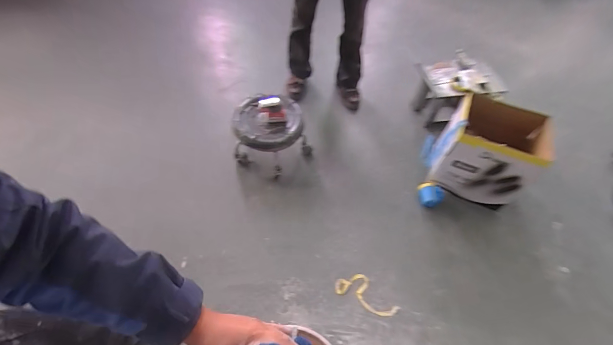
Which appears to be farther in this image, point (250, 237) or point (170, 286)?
point (250, 237)

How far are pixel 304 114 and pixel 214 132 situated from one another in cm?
46.6

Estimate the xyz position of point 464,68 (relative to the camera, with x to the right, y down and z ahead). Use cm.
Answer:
(74.4, -49.2, 148.3)

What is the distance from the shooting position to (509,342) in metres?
1.115

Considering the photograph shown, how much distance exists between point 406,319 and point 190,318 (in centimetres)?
97.7

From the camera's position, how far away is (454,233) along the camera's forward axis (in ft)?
4.336

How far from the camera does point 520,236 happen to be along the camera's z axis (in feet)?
4.378

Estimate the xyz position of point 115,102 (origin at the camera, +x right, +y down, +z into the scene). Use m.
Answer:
(-1.045, -0.385, 1.726)

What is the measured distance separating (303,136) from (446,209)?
712mm

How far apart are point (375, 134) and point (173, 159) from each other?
1.123 meters

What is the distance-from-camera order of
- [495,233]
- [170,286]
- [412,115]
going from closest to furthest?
[170,286] < [495,233] < [412,115]

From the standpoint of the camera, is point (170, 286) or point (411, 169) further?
point (411, 169)

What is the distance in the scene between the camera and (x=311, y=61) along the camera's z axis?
5.852ft

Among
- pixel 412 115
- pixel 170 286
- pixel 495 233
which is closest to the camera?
pixel 170 286

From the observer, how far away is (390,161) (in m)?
1.447

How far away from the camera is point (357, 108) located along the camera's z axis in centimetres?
169.4

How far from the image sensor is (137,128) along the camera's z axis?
1764 mm

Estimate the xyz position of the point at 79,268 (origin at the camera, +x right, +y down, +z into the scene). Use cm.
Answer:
(-24.4, 10.3, 33.9)

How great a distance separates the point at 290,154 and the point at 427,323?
0.903 metres

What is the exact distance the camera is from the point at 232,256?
4.163ft

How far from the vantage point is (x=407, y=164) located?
57.16 inches

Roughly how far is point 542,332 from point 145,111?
6.727ft
